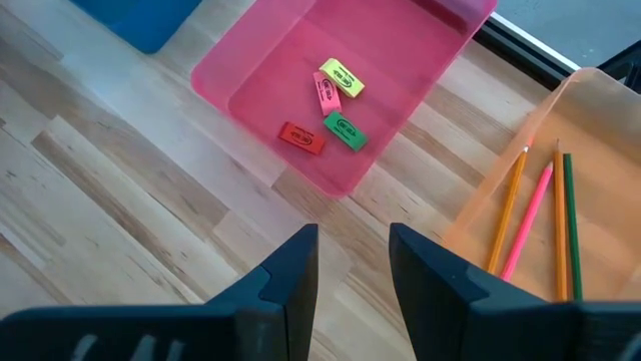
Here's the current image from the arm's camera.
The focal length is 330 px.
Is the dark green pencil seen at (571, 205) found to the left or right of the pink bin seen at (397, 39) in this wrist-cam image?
Right.
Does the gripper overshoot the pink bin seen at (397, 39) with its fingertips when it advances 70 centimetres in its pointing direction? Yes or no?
Yes.
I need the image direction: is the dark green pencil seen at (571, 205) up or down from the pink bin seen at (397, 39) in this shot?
Down.
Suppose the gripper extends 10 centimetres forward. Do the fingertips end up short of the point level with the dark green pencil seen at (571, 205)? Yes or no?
Yes.
